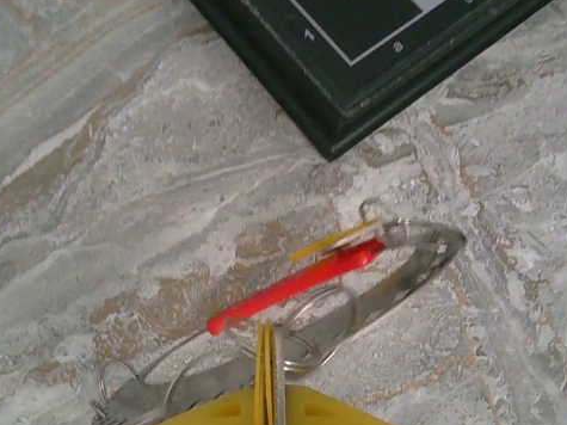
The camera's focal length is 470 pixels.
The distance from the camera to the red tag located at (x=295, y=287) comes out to 19.2cm.
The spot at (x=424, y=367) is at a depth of 19.9cm.
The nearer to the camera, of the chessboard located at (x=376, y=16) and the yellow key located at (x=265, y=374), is the yellow key.
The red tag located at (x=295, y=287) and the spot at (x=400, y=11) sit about 12.2cm from each other.
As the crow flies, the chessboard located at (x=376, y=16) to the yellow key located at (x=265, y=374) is 16.9cm.
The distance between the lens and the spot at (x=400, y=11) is 20.1cm.
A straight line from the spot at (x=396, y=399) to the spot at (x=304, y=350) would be 4.4cm long.
